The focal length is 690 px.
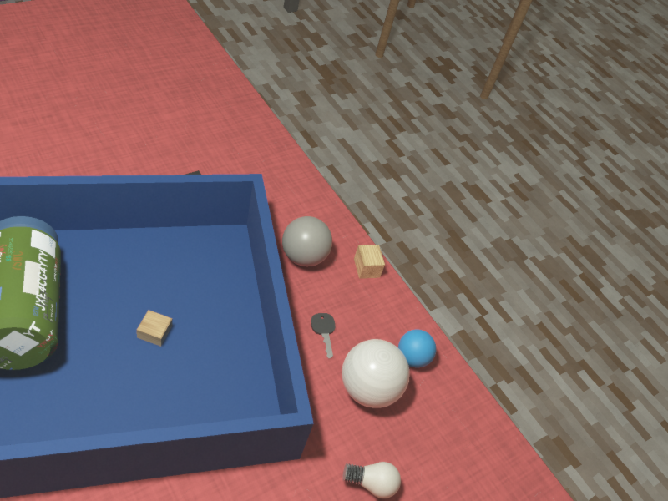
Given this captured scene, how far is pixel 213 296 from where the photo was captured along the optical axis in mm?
739

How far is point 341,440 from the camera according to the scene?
26.19 inches

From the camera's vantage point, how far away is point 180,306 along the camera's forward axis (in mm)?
723

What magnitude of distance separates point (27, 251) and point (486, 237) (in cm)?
142.8

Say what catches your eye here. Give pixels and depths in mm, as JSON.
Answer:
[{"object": "key", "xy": [324, 329], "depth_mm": 739}, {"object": "jar", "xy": [28, 291], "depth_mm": 610}, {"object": "ball", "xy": [375, 373], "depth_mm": 648}]

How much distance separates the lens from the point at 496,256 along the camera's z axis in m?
1.847

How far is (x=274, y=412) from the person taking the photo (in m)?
0.667

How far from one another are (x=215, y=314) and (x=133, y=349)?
91mm

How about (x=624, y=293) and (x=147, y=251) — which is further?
(x=624, y=293)

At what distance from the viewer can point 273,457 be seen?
2.060 ft

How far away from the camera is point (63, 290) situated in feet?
2.319

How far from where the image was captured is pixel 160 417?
0.642 m

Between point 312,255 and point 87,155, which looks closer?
point 312,255

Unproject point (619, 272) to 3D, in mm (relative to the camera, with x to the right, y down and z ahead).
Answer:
(783, 61, 1900)

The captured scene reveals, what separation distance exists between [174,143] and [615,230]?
1.524m

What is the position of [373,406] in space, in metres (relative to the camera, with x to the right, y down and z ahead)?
(0.038, 0.150, 0.665)

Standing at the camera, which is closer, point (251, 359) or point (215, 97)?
point (251, 359)

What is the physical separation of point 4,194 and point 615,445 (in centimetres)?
137.5
